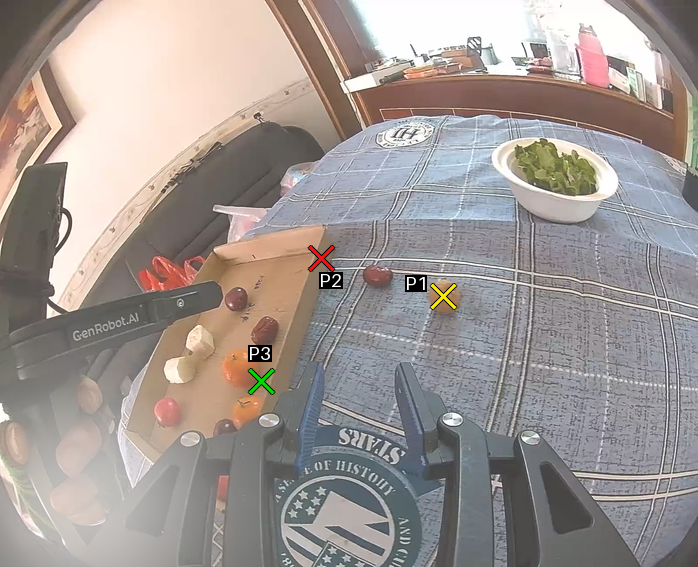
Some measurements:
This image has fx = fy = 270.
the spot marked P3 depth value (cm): 23
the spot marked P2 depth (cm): 28
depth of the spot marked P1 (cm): 20
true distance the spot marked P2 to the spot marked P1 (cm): 14
